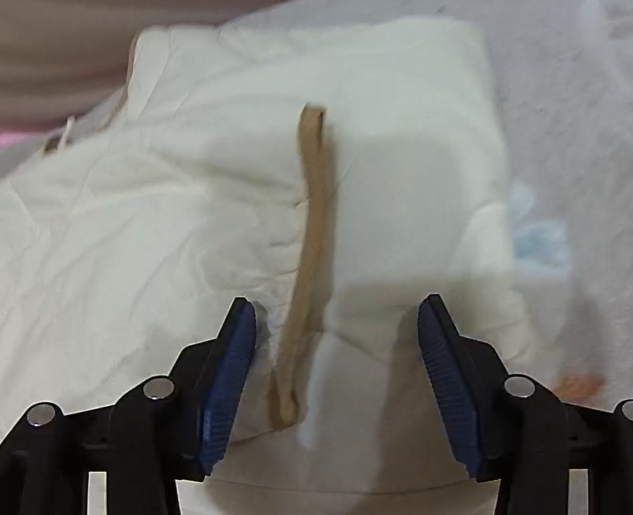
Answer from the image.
Question: Tell me if the point at (507, 401) is beyond 0.1m from the camera. Reply YES or NO.
Answer: NO.

Question: Tell me how far into the scene the point at (503, 454) sits, measured from the camera. [m] Digits only.
Answer: 0.064

Question: Q: distance between the point at (503, 454) and the point at (507, 401) (m)? Digits only.
Answer: 0.012

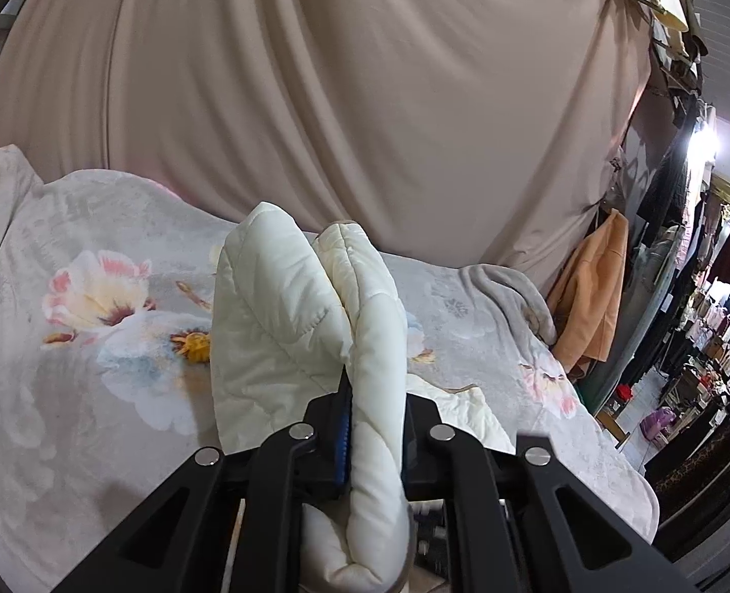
Question: Tell me if the point at (456, 86) is beyond 0.25m from the camera. Reply YES or NO.
Answer: YES.

Question: Tell me how far into the scene the point at (452, 482) sits, measured from the camera. [m] Digits only.
Answer: 0.061

Question: Q: distance between the point at (299, 43) and the point at (254, 141) (m)? Digits only.
Answer: 0.196

